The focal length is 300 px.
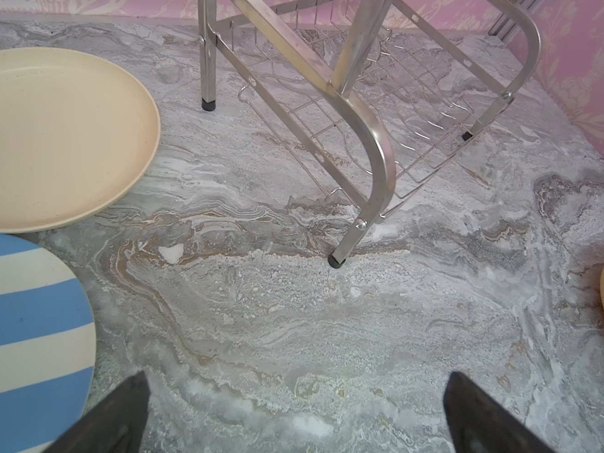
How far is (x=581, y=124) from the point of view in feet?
2.042

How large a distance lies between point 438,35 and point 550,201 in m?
0.280

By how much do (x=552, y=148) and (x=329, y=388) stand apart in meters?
0.540

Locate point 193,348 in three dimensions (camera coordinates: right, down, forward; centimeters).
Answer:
(-8.8, 9.1, 24.8)

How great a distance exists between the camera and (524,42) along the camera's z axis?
68.2cm

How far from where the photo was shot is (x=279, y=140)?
36.8cm

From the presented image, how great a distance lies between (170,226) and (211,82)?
0.519 ft

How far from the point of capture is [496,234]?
1.304 ft

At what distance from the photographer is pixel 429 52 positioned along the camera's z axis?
561mm

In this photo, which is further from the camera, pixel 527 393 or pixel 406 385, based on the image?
pixel 527 393

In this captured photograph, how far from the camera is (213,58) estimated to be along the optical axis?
0.309 meters

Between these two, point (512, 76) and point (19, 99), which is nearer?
point (19, 99)

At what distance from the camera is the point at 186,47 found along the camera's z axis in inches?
15.65

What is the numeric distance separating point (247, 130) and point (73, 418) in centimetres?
29.0

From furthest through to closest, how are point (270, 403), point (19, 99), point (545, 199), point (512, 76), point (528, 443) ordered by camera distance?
point (512, 76) → point (545, 199) → point (19, 99) → point (270, 403) → point (528, 443)

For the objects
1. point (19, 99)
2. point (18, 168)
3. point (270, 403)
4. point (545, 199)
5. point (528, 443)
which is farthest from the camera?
point (545, 199)

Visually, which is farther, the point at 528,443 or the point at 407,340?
the point at 407,340

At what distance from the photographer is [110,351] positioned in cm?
23.3

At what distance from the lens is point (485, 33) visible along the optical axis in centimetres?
71.4

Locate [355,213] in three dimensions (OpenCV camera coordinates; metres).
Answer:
(0.061, -0.015, 0.352)

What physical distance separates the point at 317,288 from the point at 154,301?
0.145m

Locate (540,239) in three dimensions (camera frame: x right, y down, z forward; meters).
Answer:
(0.319, 0.015, 0.417)

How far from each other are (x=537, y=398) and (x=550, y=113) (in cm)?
50.3
